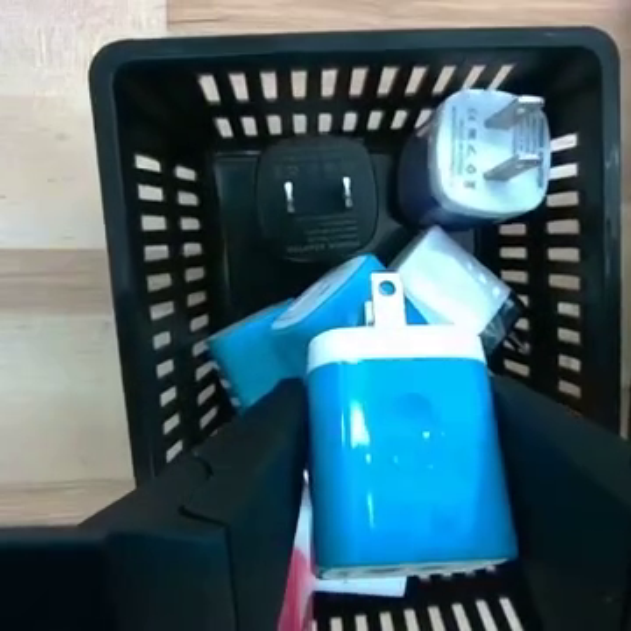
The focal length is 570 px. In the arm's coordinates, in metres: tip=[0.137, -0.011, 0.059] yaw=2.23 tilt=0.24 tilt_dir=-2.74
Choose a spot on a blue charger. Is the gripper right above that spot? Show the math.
Blue charger: at (407, 446)
Where the gripper would land: (408, 409)
Offset right in the image ~ -0.003 m
Offset up in the image ~ 0.000 m
Image right, in the arm's axes = (cos(yaw), sin(yaw)) = (cos(2.23), sin(2.23)) = (-0.612, 0.790)
Image up, in the arm's axes = (-sin(yaw), cos(yaw)) = (-0.790, -0.612)
Move = offset right * image right + offset up * image up = -0.003 * (-0.612, 0.790) + 0.000 * (-0.790, -0.612) = (0.002, -0.002) m
Goal = tip + move = (0.137, -0.011) + (0.002, -0.002) = (0.139, -0.013) m
Length of the move = sqrt(0.002**2 + (-0.002)**2) = 0.003 m
Lined up (within 0.02 m)? 0.003 < 0.02, so yes
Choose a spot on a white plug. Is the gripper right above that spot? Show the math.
White plug: at (479, 149)
Where the gripper would land: (408, 409)
Offset right in the image ~ 0.023 m
Offset up in the image ~ 0.054 m
Image right, in the arm's axes = (cos(yaw), sin(yaw)) = (cos(2.23), sin(2.23)) = (-0.612, 0.790)
Image up, in the arm's axes = (-sin(yaw), cos(yaw)) = (-0.790, -0.612)
Move = offset right * image right + offset up * image up = 0.023 * (-0.612, 0.790) + 0.054 * (-0.790, -0.612) = (-0.057, -0.015) m
Goal = tip + move = (0.137, -0.011) + (-0.057, -0.015) = (0.080, -0.026) m
Length of the move = sqrt((-0.057)**2 + (-0.015)**2) = 0.059 m
Lined up (within 0.02 m)? 0.059 >= 0.02, so no
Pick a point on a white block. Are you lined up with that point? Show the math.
White block: at (454, 288)
Where the gripper would land: (408, 409)
Offset right in the image ~ 0.019 m
Offset up in the image ~ 0.020 m
Image right, in the arm's axes = (cos(yaw), sin(yaw)) = (cos(2.23), sin(2.23)) = (-0.612, 0.790)
Image up, in the arm's axes = (-sin(yaw), cos(yaw)) = (-0.790, -0.612)
Move = offset right * image right + offset up * image up = 0.019 * (-0.612, 0.790) + 0.020 * (-0.790, -0.612) = (-0.027, 0.003) m
Goal = tip + move = (0.137, -0.011) + (-0.027, 0.003) = (0.110, -0.008) m
Length of the move = sqrt((-0.027)**2 + 0.003**2) = 0.027 m
Lined up (within 0.02 m)? 0.027 >= 0.02, so no
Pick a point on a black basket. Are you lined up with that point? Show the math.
Black basket: at (148, 263)
Where the gripper would land: (408, 409)
Offset right in the image ~ -0.057 m
Offset up in the image ~ 0.026 m
Image right, in the arm's axes = (cos(yaw), sin(yaw)) = (cos(2.23), sin(2.23)) = (-0.612, 0.790)
Image up, in the arm's axes = (-sin(yaw), cos(yaw)) = (-0.790, -0.612)
Move = offset right * image right + offset up * image up = -0.057 * (-0.612, 0.790) + 0.026 * (-0.790, -0.612) = (0.014, -0.061) m
Goal = tip + move = (0.137, -0.011) + (0.014, -0.061) = (0.151, -0.072) m
Length of the move = sqrt(0.014**2 + (-0.061)**2) = 0.063 m
Lined up (within 0.02 m)? 0.063 >= 0.02, so no
